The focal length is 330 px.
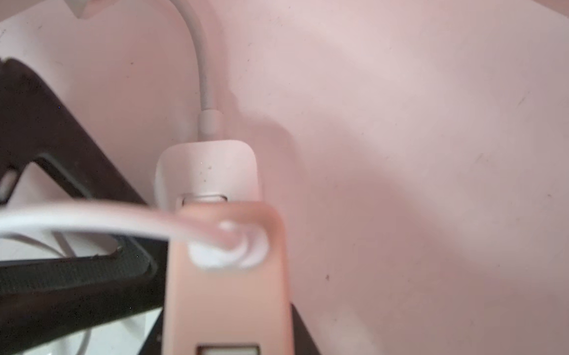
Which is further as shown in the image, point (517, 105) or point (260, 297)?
point (517, 105)

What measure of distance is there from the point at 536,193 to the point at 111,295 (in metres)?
0.16

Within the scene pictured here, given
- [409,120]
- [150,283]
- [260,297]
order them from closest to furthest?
[260,297] < [150,283] < [409,120]

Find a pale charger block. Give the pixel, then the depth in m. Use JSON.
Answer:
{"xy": [228, 313], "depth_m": 0.073}

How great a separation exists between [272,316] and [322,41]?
0.14m

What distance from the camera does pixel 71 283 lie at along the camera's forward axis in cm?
8.8

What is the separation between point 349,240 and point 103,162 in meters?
0.10

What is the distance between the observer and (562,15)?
181mm

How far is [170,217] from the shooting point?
71 millimetres

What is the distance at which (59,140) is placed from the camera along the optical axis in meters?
0.08

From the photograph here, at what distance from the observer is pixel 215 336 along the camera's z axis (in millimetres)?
71

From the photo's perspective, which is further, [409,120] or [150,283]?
[409,120]

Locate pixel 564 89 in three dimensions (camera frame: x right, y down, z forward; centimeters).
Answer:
(12.4, -3.9, 16.8)

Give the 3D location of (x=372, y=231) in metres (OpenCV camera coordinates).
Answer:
(0.034, 0.020, 0.147)

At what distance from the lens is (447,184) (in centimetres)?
15.3

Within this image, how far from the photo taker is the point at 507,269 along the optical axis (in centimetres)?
14.4

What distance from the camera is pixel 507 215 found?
15.0cm

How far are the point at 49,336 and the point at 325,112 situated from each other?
132 mm
